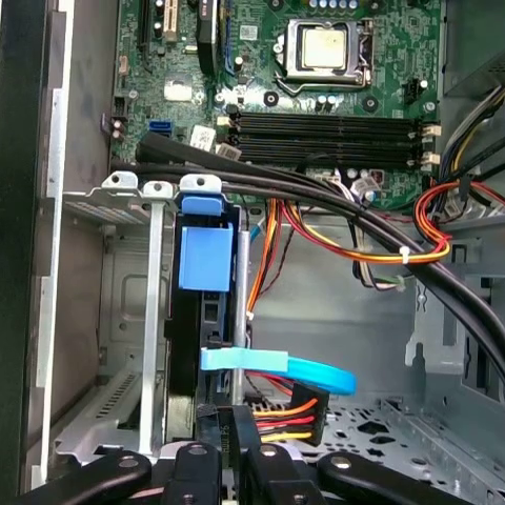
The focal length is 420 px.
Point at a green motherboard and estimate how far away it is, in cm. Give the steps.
Location: (161, 81)
Endpoints: (115, 80), (438, 80)
Size in the image = 438 - 115 = 323 px
Physical size ≈ 24.5 cm
Depth = focal length × physical size / size in the image = 420 × 24.5 / 323 = 31.9 cm
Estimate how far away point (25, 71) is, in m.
0.160
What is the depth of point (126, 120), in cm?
31.3
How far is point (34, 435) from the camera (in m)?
0.164
